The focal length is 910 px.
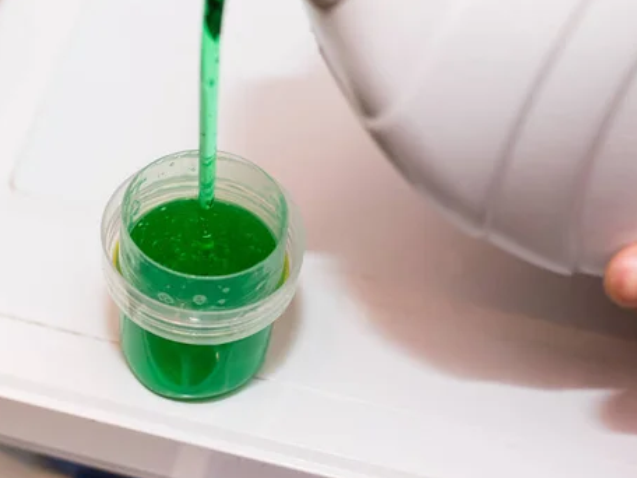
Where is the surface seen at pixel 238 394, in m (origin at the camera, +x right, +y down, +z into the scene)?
(-0.04, 0.08, 0.45)

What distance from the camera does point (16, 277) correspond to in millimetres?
460

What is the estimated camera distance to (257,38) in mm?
569

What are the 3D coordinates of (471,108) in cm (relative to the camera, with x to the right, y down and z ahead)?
(6, -5, 35)

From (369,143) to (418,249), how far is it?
8 cm

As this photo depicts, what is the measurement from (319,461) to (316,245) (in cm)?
12

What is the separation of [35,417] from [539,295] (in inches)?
10.7

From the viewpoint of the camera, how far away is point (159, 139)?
51 centimetres

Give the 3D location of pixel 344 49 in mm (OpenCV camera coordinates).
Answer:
(10, -76, 370)

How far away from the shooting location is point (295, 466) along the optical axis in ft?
1.39

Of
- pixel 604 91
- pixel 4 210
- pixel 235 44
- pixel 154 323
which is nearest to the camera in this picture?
pixel 604 91

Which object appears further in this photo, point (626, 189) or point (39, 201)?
point (39, 201)

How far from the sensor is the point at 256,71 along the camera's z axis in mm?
555

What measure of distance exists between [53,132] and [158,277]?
0.52 feet

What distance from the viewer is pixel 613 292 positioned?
1.27 feet

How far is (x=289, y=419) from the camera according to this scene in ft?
1.44

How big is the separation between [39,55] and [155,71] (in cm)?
7

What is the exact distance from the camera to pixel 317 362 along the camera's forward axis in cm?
46

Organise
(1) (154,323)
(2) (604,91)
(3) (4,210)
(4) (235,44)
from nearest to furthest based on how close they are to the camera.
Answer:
(2) (604,91)
(1) (154,323)
(3) (4,210)
(4) (235,44)

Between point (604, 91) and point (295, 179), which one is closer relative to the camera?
point (604, 91)

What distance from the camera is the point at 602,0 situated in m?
0.33

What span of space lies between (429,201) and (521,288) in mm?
128

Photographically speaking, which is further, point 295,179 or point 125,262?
point 295,179
